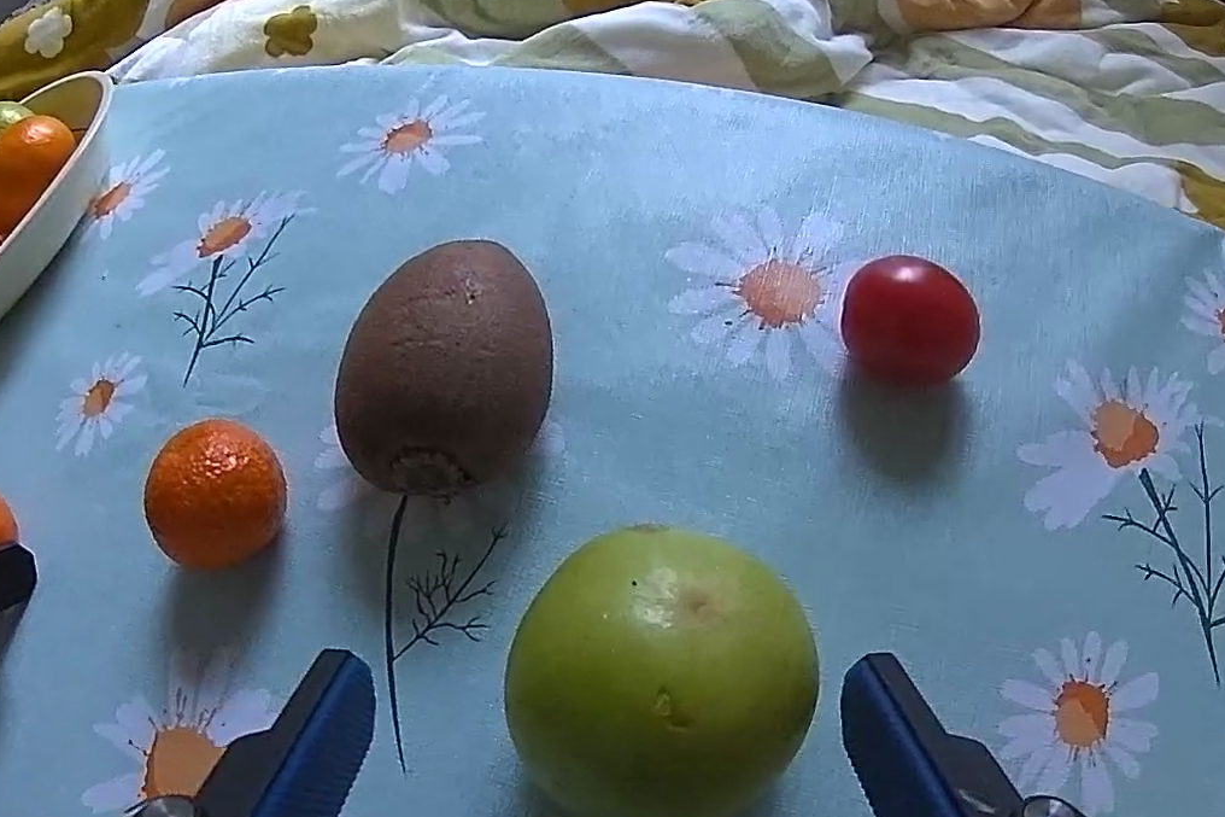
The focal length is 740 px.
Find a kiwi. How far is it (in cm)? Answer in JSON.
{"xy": [445, 367], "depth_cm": 14.6}
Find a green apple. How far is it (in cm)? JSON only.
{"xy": [662, 675], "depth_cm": 10.1}
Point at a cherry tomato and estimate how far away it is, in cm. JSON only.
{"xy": [909, 319], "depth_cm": 15.2}
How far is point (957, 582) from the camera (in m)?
0.14
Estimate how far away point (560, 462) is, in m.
0.17
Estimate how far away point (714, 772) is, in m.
0.10
